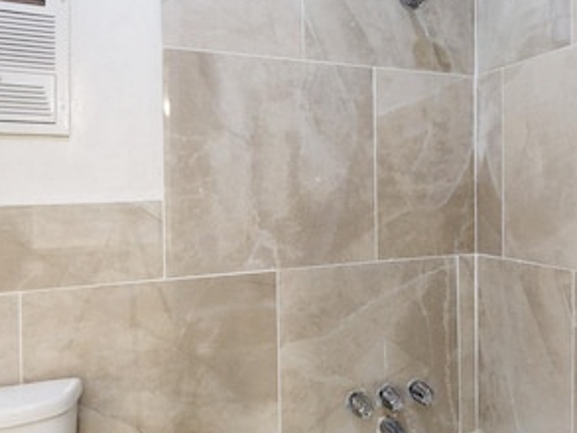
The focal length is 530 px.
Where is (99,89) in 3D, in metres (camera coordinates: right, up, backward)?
(-0.42, 0.29, -1.29)

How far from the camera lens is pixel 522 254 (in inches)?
54.0

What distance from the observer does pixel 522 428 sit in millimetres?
1420

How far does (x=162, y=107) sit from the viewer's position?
1323mm

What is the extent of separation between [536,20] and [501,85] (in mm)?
207

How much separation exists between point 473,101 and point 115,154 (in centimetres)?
102

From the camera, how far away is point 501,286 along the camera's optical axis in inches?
57.7

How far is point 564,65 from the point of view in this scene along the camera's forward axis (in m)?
1.20

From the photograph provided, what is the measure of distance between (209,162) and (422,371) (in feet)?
2.82

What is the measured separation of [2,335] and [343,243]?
0.79 m

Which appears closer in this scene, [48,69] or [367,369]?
[48,69]

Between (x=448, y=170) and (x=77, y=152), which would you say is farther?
(x=448, y=170)

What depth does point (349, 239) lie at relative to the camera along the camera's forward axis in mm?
1463

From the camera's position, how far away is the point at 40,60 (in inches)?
49.2

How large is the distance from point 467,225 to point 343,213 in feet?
1.37

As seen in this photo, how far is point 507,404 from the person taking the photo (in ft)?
4.85

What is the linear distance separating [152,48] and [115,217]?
41 centimetres

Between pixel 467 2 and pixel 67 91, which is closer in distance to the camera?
pixel 67 91

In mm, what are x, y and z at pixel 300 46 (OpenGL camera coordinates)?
(40, 452, -1392)

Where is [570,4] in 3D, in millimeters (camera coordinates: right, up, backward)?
(690, 519, -1169)

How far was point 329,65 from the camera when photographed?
1417 millimetres
